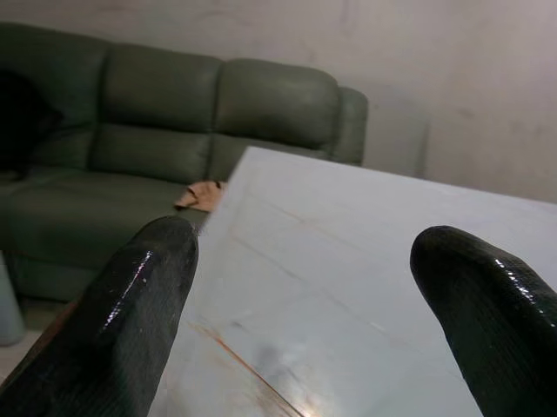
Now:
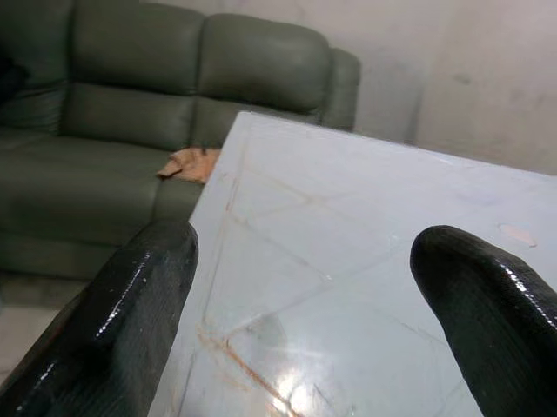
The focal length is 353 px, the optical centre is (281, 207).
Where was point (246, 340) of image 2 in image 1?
[236, 334]
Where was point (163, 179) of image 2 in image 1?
[179, 209]
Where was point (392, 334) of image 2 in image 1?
[365, 334]
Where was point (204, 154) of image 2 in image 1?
[218, 187]
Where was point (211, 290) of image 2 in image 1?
[209, 294]
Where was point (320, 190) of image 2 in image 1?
[317, 215]
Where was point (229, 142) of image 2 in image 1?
[236, 172]
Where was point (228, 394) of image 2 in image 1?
[217, 372]
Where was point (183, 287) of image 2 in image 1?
on the gripper
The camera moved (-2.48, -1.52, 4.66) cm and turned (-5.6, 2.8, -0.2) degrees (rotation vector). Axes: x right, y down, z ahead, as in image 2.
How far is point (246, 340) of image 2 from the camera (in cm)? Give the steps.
Match in image 1: (236, 334)
Lens distortion: small
Corrected for the turn = (236, 334) rotated by (5.6, -2.8, 0.2) degrees = (220, 297)
Disparity in y = 297 − 340 = -43 px
Pixels from centre = 297 − 207 = 90 px
Depth = (focal length × move down − pixels from centre × move ahead) ÷ disparity = (353 × (-1.52) − 90 × 4.66) ÷ (-43) = (-536.56 − 419.4) ÷ (-43) = -955.96 ÷ (-43) = 22.2 cm
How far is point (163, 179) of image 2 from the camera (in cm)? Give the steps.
Match in image 1: (179, 209)
Lens distortion: small
Corrected for the turn = (179, 209) rotated by (5.6, -2.8, 0.2) degrees = (160, 174)
Disparity in y = 174 − 179 = -5 px, too small to triangulate
Depth by eye ≈ 98.8 cm
